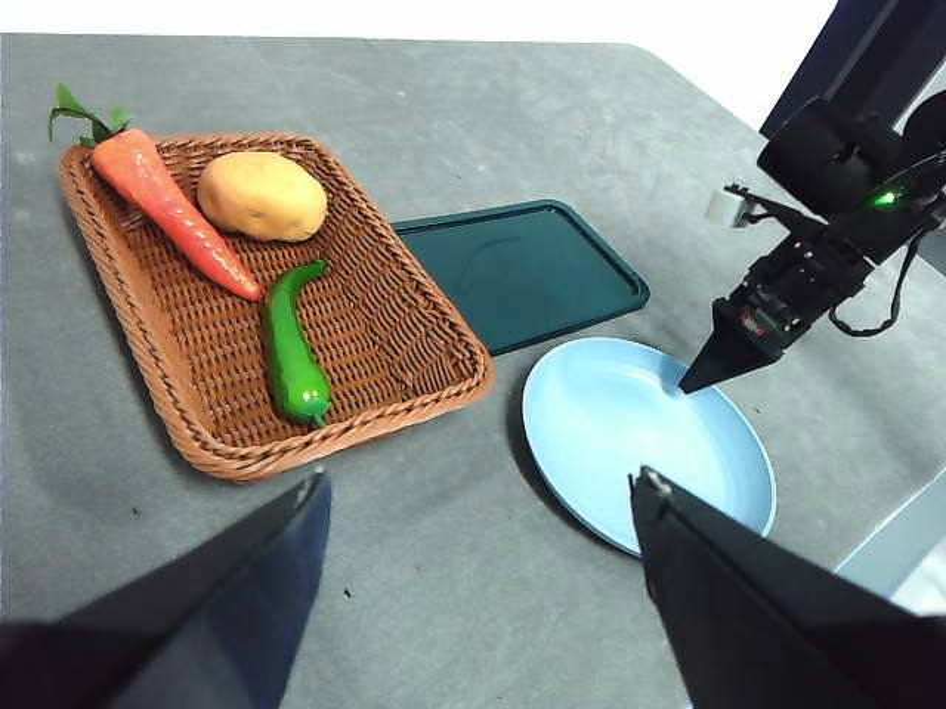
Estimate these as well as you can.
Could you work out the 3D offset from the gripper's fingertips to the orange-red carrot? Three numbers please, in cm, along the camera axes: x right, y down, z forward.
(-21.0, -12.3, 31.9)
